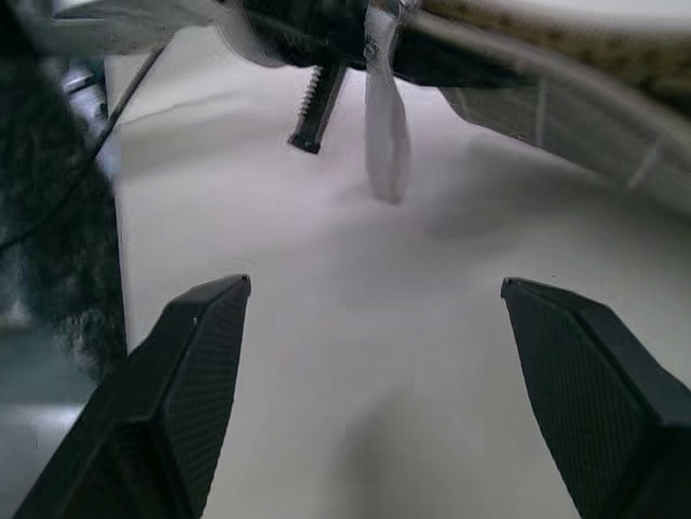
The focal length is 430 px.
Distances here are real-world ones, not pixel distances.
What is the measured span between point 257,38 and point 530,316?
0.157 metres

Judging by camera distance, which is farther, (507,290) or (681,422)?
(507,290)

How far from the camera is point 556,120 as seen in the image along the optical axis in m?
0.147

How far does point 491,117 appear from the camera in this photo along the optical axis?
17.0 centimetres

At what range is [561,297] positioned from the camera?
7.9cm

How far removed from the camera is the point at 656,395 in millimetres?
58

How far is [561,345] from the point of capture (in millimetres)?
75

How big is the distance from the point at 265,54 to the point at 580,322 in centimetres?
17.6

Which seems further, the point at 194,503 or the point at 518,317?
the point at 518,317

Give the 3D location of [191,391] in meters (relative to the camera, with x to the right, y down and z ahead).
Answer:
(-0.023, 0.020, 0.064)

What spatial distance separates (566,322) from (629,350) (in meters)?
0.010

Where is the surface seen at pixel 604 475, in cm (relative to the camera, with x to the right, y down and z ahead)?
(4.1, 3.4, 6.5)

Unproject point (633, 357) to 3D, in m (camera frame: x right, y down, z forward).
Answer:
(0.045, 0.015, 0.064)

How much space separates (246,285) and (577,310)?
67mm

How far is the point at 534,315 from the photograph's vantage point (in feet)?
0.282

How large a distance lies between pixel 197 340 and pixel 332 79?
0.428 ft

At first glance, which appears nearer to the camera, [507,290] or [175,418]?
[175,418]

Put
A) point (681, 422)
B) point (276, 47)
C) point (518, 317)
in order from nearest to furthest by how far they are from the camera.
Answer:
point (681, 422)
point (518, 317)
point (276, 47)

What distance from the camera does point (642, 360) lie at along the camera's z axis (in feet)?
0.209

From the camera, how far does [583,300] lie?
7.7 centimetres

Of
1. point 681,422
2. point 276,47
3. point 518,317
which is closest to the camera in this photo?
point 681,422

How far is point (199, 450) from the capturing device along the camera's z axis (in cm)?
6.7

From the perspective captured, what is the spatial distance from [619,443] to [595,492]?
12 mm
